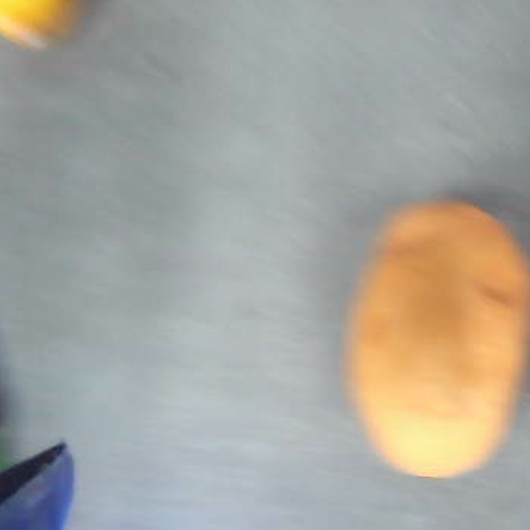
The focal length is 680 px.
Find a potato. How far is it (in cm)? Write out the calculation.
Pixel: (442, 337)
Opposite edges: (409, 472), (469, 205)
Size in pixels = √((469 − 409)² + (472 − 205)²) = 274 px
Actual size ≈ 9.3 cm
Distance from the camera = focal length × actual size / size in pixels = 680 × 9.3 / 274 = 23.1 cm
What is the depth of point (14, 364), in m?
0.34
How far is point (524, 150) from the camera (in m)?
0.27
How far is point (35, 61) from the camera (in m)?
0.35
